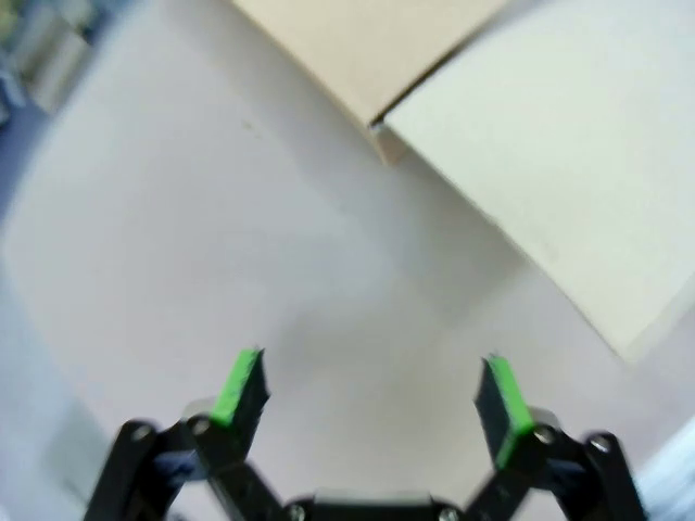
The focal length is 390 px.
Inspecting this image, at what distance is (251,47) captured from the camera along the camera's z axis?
26.7 centimetres

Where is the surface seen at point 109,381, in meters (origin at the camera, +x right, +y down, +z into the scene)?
(-0.235, 0.114, 0.327)

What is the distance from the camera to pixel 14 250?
339 mm

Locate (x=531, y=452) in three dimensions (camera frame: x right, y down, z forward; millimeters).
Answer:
(49, 49, 89)

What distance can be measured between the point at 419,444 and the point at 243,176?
24.3cm

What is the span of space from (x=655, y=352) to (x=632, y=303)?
0.748 ft

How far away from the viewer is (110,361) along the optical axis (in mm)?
324

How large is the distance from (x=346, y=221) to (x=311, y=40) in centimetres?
13.7

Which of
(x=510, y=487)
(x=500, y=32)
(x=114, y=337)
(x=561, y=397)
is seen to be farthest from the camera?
(x=114, y=337)

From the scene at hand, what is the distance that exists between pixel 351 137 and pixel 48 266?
1.097 ft

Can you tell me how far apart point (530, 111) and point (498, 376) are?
93 millimetres

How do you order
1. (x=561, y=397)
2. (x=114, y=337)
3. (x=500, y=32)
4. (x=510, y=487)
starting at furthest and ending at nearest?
(x=114, y=337), (x=561, y=397), (x=500, y=32), (x=510, y=487)

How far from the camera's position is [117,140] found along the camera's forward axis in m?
0.297

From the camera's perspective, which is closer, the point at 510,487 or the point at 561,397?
the point at 510,487

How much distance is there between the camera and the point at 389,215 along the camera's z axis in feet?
0.870

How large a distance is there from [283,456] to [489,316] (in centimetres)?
20.0

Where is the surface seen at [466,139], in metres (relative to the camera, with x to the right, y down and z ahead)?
(0.043, -0.045, 0.132)

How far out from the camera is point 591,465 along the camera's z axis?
7.7cm

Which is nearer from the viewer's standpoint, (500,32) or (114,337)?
(500,32)

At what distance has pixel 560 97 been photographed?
12.0 cm

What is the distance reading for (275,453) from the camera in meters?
0.302

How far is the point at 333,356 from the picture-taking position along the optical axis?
11.15 inches

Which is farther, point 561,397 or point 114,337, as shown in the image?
point 114,337
